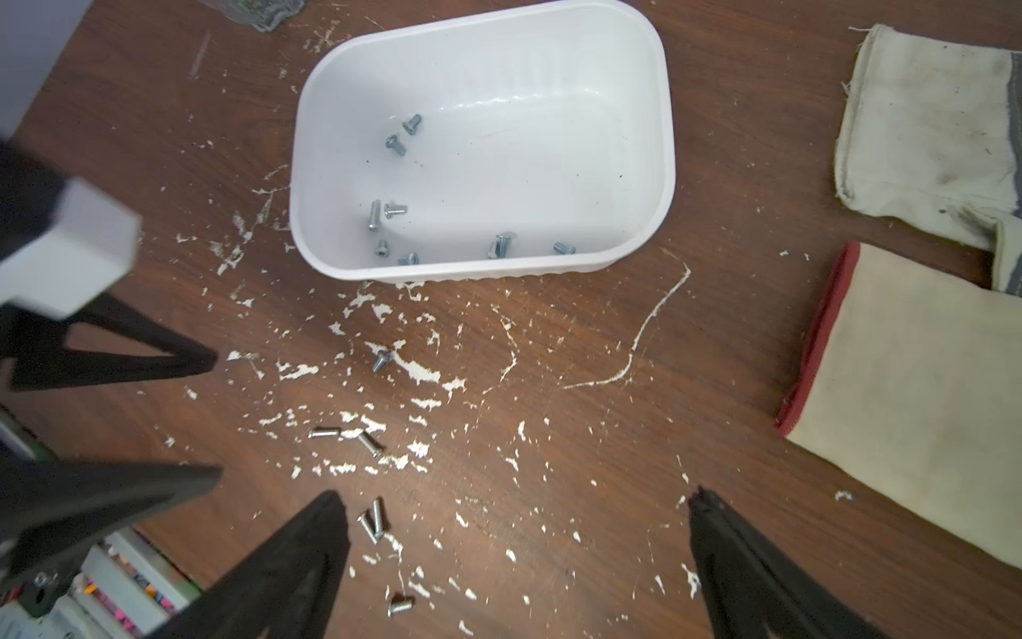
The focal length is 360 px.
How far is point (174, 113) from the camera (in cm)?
35.1
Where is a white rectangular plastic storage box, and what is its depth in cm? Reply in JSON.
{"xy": [541, 145], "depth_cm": 28.3}
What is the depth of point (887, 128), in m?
0.242
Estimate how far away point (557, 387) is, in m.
0.259
